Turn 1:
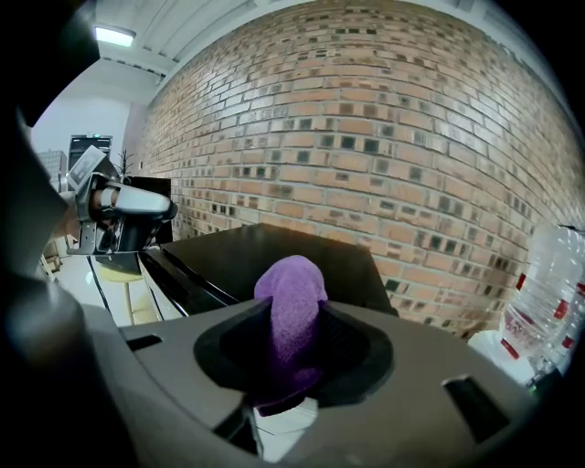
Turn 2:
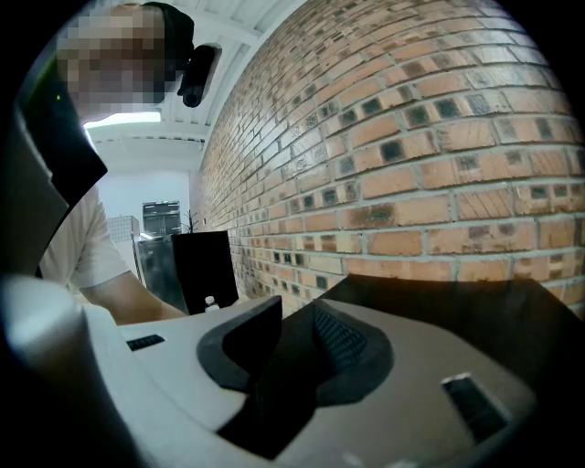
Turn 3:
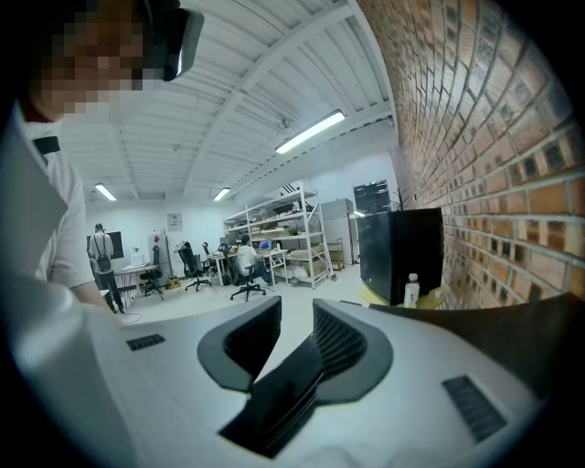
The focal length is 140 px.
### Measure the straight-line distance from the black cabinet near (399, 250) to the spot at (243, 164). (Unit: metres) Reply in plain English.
Around 3.720 m, point to point.

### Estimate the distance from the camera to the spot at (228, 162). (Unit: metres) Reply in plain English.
Around 2.980 m.

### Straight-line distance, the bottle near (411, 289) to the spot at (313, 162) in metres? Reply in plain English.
Straight line: 3.092 m.

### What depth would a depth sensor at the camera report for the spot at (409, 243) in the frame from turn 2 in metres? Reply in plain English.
The camera is 0.222 m from the spot at (409, 243) in the frame from turn 2.

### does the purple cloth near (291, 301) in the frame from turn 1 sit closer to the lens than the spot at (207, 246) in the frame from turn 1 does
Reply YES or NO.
YES.

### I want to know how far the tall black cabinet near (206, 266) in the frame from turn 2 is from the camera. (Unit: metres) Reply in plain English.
It's 0.617 m away.

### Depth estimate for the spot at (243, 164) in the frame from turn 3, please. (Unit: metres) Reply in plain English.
The depth is 3.270 m.

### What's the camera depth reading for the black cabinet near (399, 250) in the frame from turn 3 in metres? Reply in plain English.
Estimated at 0.565 m.

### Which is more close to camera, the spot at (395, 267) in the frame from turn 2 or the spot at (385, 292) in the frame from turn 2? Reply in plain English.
The spot at (385, 292) in the frame from turn 2 sits closer.

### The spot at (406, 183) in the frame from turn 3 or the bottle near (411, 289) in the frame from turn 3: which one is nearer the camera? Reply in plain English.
the bottle near (411, 289) in the frame from turn 3

